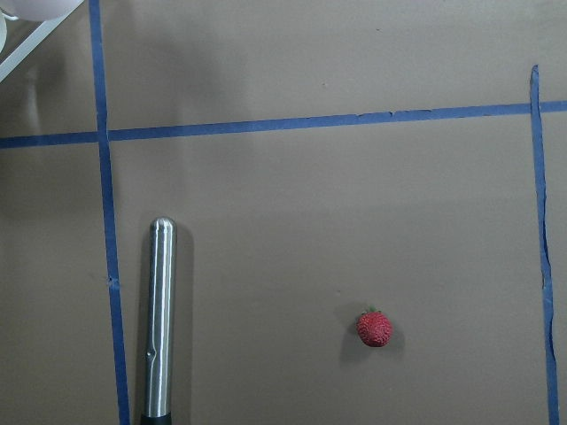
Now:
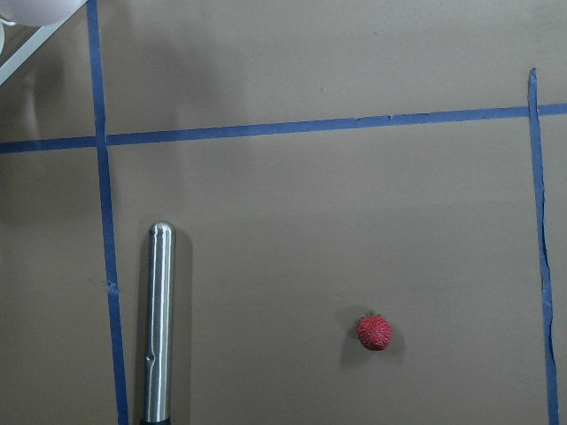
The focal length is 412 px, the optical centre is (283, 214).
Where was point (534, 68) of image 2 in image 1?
[536, 65]
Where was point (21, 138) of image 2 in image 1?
[23, 133]
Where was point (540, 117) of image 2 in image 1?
[542, 114]
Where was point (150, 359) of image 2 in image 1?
[151, 355]
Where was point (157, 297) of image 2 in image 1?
[158, 293]
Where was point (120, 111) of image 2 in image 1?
[122, 106]
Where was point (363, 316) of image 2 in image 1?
[364, 312]
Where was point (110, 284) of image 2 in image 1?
[111, 279]
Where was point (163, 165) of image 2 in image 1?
[164, 160]
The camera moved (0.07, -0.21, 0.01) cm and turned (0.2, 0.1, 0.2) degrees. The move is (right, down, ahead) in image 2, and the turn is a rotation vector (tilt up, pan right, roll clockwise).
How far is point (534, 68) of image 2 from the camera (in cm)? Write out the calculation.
Match in image 1: (536, 65)
Lens distortion: small
With the camera's turn undone = (536, 65) rotated by (-0.2, -0.1, -0.2) degrees = (534, 66)
Disparity in y = 66 − 68 = -2 px, too small to triangulate
Estimated depth ≈ 37.9 cm
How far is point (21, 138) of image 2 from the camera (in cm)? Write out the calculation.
Match in image 1: (23, 133)
Lens distortion: small
With the camera's turn undone = (23, 133) rotated by (-0.2, -0.1, -0.2) degrees = (22, 135)
Disparity in y = 135 − 138 = -3 px, too small to triangulate
Estimated depth ≈ 37.4 cm
